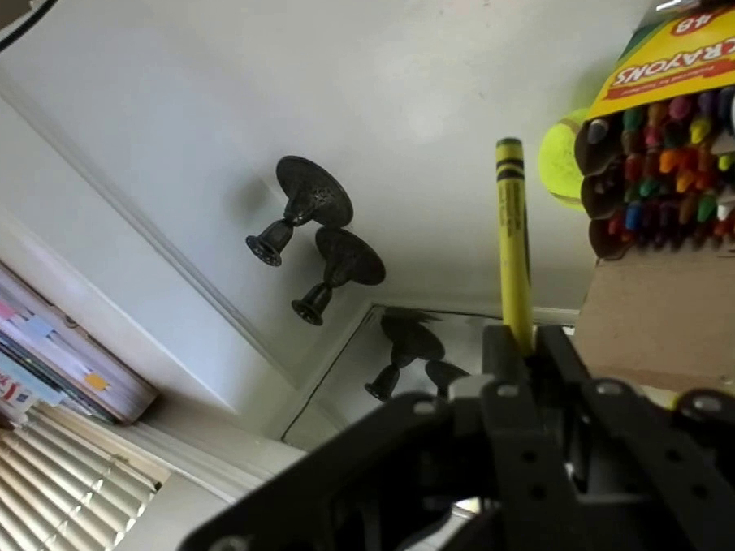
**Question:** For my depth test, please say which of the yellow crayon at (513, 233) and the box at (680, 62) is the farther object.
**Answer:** The box sits farther back.

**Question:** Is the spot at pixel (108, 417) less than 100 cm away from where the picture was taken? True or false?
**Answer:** true

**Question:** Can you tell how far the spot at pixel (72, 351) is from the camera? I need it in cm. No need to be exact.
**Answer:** Looks like 70 cm.

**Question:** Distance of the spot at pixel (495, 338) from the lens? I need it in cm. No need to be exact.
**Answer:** The spot at pixel (495, 338) sits about 16 cm away.

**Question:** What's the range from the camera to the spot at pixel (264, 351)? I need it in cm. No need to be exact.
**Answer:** 64 cm.

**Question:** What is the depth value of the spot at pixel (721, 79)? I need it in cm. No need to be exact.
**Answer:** Looks like 23 cm.

